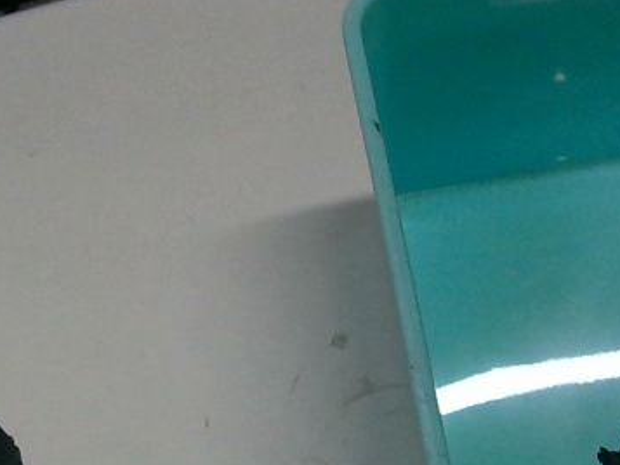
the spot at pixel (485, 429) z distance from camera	20.8 centimetres
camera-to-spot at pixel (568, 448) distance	20.5 centimetres
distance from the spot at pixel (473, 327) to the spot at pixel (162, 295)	10.3 centimetres
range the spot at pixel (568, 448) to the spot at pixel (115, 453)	13.9 centimetres
